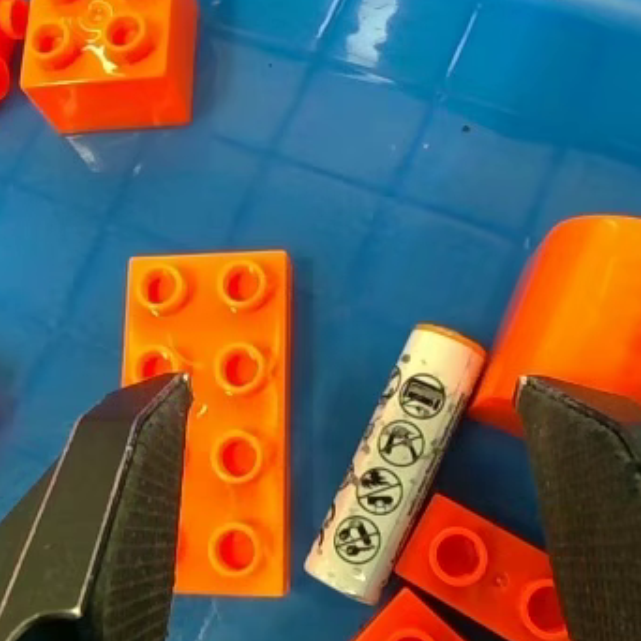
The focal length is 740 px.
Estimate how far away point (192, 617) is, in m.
0.139
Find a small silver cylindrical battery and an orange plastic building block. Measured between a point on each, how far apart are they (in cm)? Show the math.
Small silver cylindrical battery: pixel (430, 388), depth ≈ 13.0 cm
Orange plastic building block: pixel (109, 47), depth ≈ 14.9 cm
Offset across the image ≈ 9.1 cm
Depth offset = 14.9 − 13.0 = 1.9 cm
Distance = √(offset across the image² + depth offset²) = √(9.1² + 1.9²) = 9.3 cm
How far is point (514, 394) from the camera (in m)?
0.114
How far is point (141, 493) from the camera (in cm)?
7.5
